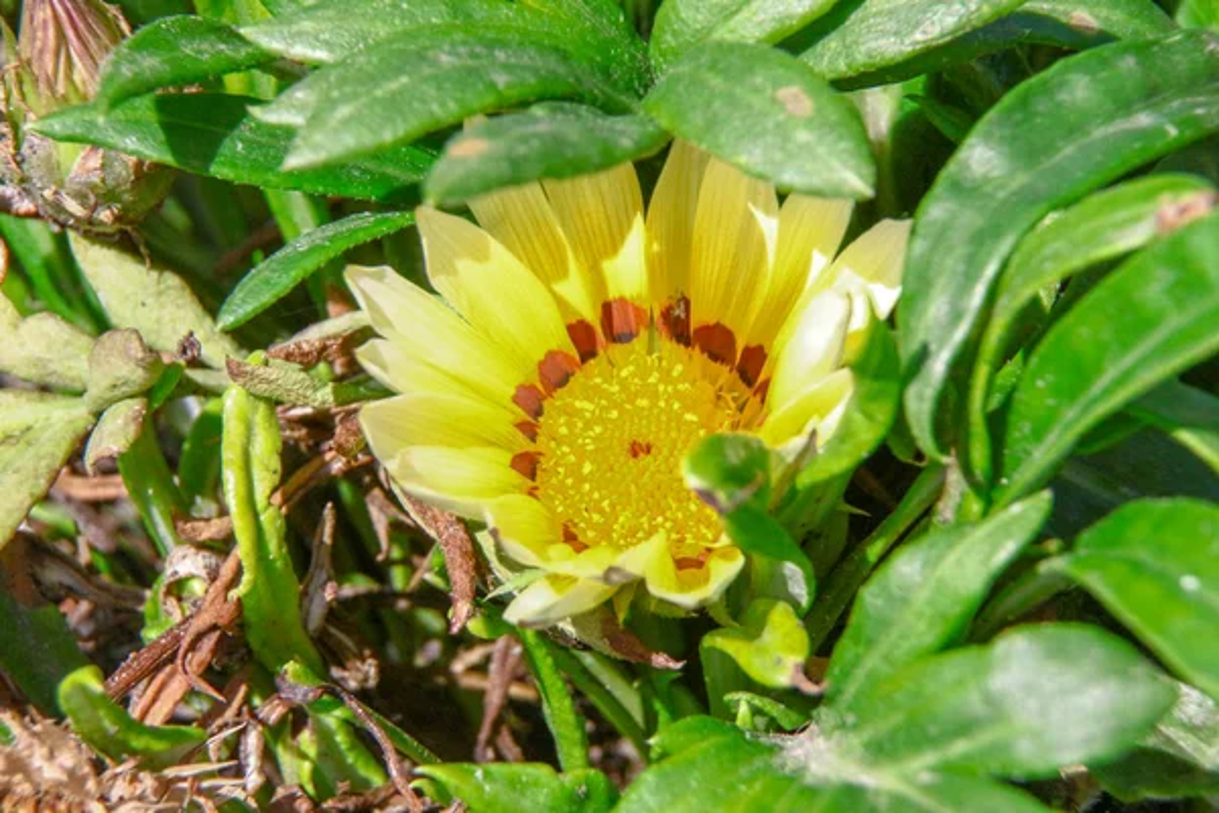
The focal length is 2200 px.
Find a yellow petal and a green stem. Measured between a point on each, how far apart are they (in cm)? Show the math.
Yellow petal: at (732, 248), depth ≈ 25.4 cm
Green stem: at (870, 555), depth ≈ 24.8 cm
Gap across the image ≈ 3.8 cm
Depth gap = 25.4 - 24.8 = 0.6 cm
Distance = √(gap across the image² + depth gap²) = √(3.8² + 0.6²) = 3.8 cm
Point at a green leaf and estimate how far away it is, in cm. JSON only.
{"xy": [230, 147], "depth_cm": 26.4}
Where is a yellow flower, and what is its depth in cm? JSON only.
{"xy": [614, 366], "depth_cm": 26.2}
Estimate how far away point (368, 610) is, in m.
0.31
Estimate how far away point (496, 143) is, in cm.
21.9
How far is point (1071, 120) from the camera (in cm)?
22.9
